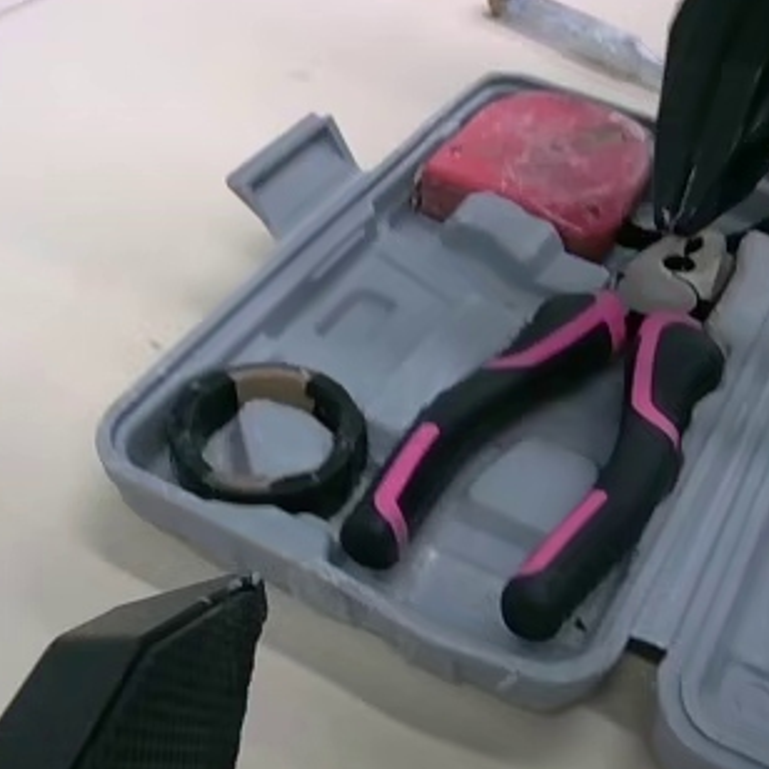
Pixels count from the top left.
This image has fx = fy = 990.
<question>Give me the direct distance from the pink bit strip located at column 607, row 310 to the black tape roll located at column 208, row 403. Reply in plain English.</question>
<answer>The distance of the pink bit strip located at column 607, row 310 from the black tape roll located at column 208, row 403 is about 10.0 centimetres.</answer>
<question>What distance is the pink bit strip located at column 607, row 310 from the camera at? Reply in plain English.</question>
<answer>The pink bit strip located at column 607, row 310 has a depth from the camera of 24.8 centimetres.</answer>
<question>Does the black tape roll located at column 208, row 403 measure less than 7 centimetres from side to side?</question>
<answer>Yes.</answer>
